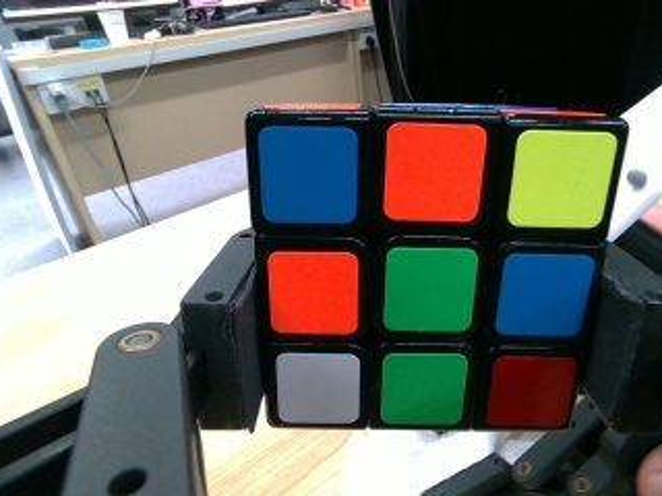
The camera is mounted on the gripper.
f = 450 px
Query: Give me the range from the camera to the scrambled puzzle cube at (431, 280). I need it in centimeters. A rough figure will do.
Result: 8 cm
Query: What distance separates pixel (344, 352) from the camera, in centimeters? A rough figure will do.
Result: 9 cm
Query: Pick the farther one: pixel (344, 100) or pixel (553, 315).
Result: pixel (344, 100)
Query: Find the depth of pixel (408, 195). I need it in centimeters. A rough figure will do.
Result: 8 cm
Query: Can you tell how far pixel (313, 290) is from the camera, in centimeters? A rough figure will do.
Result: 9 cm
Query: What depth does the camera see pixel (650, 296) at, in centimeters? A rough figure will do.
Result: 7 cm
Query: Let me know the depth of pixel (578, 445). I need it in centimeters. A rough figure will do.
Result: 15 cm
